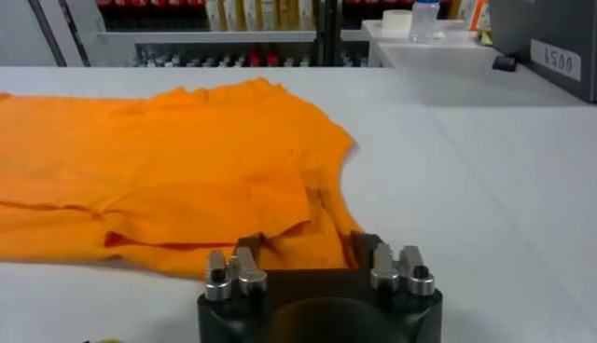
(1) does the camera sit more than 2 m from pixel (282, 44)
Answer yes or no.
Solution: no
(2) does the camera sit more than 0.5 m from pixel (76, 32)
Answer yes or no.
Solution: yes
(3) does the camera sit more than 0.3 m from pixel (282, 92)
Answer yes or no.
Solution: yes
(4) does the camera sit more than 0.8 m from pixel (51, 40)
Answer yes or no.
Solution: yes
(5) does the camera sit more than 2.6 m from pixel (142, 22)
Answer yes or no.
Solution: no
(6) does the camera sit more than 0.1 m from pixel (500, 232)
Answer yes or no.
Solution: yes
